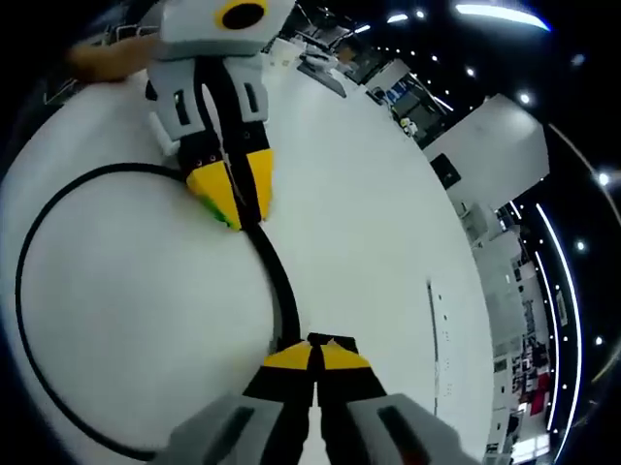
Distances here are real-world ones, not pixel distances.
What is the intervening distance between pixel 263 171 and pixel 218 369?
126 millimetres

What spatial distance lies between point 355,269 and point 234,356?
0.13 metres

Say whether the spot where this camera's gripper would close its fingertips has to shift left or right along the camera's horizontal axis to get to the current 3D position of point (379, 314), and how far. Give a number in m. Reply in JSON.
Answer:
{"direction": "right", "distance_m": 0.051}

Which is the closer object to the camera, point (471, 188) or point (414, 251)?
point (414, 251)

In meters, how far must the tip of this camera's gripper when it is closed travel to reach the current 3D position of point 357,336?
0.04

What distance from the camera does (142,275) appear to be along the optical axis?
0.08 metres

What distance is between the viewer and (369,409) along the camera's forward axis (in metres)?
0.05

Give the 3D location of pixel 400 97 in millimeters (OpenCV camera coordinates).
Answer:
(2490, -4307, 4332)

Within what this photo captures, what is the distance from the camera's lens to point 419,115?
4.19 meters

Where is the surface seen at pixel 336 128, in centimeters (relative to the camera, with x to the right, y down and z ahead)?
(4.1, -21.8, 33.0)

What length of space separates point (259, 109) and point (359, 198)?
0.550ft

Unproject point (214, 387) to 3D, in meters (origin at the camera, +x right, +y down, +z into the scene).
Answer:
(-0.053, 0.076, 0.081)

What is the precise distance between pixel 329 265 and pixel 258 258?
0.06m

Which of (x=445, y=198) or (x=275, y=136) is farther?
(x=445, y=198)

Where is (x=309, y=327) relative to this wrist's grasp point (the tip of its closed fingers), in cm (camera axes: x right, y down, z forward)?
(-1.5, 0.0, 0.4)

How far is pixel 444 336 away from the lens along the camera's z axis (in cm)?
24.2

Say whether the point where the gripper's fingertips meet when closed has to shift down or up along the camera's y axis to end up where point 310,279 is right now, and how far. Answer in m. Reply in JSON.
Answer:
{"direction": "up", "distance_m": 0.031}

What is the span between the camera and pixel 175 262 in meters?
0.10

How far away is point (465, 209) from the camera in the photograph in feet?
6.33

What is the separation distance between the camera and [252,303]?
0.12m

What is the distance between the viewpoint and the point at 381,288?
0.649 ft

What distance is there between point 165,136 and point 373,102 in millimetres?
1273

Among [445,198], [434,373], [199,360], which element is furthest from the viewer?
[445,198]

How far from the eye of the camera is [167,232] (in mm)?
102

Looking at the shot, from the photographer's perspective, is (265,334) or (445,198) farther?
(445,198)

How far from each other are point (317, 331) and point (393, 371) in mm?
97

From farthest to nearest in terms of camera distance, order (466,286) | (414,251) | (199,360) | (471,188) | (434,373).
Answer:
(471,188)
(466,286)
(414,251)
(434,373)
(199,360)
